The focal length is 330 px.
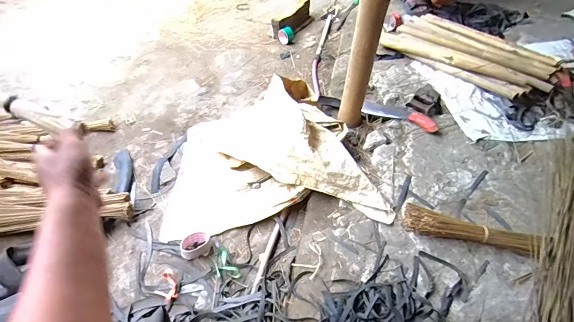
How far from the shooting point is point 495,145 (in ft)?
3.757

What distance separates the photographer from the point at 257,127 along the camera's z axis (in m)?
1.160

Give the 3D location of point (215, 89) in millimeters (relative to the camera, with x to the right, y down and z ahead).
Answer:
(-338, -334, 1548)

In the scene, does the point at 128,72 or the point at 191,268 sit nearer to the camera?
the point at 191,268

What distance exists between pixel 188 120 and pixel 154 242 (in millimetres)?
571

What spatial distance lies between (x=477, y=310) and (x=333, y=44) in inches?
49.14

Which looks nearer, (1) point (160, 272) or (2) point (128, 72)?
(1) point (160, 272)

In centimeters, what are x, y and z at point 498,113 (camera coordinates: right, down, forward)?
(75.1, -16.9, 122.5)

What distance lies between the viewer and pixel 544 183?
103.0cm

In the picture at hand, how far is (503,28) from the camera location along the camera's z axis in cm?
155.3

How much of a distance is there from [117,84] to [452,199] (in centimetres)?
155.5

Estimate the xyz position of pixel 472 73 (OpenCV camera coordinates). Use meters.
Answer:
(0.694, -0.329, 1.290)

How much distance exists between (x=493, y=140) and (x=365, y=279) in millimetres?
688

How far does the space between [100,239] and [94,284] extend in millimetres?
52

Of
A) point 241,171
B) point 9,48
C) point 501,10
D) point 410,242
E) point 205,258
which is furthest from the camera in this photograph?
point 9,48

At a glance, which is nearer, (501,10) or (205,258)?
(205,258)

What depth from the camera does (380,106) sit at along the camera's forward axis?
51.45 inches

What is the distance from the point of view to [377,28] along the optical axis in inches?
38.37

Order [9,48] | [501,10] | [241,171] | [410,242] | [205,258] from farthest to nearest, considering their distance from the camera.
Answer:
[9,48], [501,10], [241,171], [205,258], [410,242]

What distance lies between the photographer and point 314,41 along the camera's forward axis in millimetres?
1677

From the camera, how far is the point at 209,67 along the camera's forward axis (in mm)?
1665

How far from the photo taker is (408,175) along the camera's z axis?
1.058m

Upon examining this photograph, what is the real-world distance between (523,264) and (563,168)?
1.183ft
